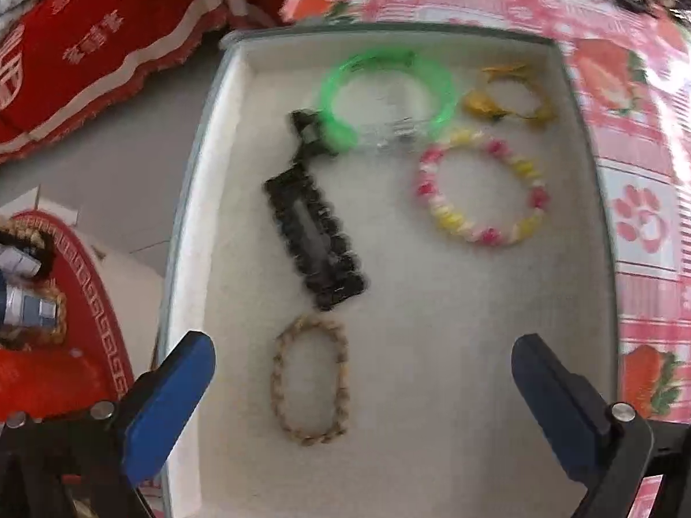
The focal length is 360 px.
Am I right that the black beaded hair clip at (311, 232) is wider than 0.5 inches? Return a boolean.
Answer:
True
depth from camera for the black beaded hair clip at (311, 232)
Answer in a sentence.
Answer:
The scene depth at the black beaded hair clip at (311, 232) is 6.9 inches.
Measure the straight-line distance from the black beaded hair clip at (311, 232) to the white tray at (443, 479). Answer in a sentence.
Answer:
The distance separating the black beaded hair clip at (311, 232) and the white tray at (443, 479) is roughly 5.6 inches.
